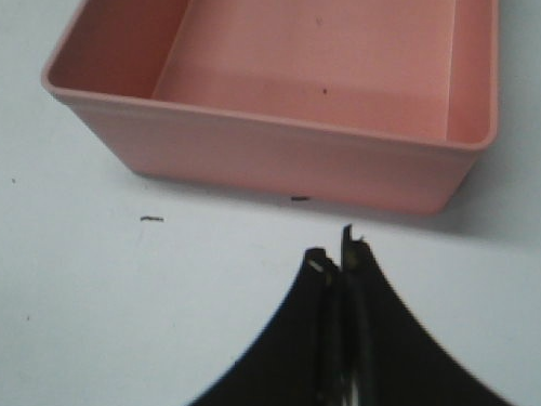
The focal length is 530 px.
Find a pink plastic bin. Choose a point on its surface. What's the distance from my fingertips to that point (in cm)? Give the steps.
Where the fingertips would meet: pixel (342, 287), depth ~ 11.7 cm
Pink plastic bin: pixel (311, 35), depth ~ 42.9 cm
Forward = object depth - fingertip depth = 42.9 - 11.7 = 31.2 cm
Right of the fingertips ~ -1.7 cm
Down from the fingertips ~ -11.7 cm
Straight-line distance = sqrt(forward**2 + right**2 + down**2) = sqrt(31.2**2 + (-1.7)**2 + (-11.7)**2) = 33.4 cm
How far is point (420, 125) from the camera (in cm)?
38.5
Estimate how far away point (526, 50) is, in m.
0.426
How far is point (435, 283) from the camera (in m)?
0.329
